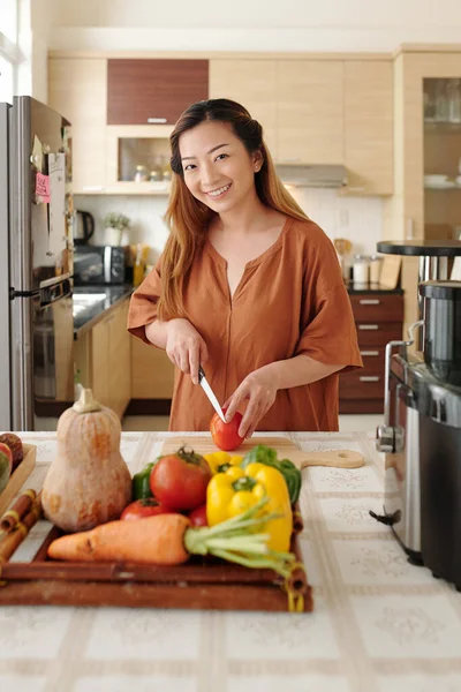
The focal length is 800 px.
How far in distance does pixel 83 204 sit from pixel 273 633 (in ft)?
16.7

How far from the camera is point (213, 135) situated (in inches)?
71.2

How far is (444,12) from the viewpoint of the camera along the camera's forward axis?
5453 mm

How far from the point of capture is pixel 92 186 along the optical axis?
5.28 m

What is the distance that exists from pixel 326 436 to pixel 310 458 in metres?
0.22

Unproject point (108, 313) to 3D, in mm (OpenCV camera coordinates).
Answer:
(-656, -177, 4316)

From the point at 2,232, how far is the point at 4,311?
11.7 inches

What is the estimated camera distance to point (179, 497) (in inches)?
41.0

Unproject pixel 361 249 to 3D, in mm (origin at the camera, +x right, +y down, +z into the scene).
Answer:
(935, -688, 5723)

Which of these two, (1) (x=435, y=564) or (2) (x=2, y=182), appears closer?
(1) (x=435, y=564)

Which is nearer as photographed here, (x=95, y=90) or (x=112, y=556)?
(x=112, y=556)

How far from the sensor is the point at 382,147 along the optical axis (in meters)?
5.30

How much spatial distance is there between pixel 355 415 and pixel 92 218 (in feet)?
7.49

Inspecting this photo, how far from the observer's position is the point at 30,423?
3104 mm

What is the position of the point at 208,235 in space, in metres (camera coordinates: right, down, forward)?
(-0.06, -0.28, 2.04)

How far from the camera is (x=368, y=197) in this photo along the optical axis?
5.68 m

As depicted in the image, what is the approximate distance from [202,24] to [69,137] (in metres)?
2.29

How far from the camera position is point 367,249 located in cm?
573

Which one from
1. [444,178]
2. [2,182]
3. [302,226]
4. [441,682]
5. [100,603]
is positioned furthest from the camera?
[444,178]

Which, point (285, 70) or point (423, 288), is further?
point (285, 70)

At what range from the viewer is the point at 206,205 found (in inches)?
78.5

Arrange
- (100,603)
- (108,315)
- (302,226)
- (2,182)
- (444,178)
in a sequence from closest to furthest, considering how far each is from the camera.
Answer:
(100,603), (302,226), (2,182), (108,315), (444,178)

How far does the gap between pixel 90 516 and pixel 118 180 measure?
4460 millimetres
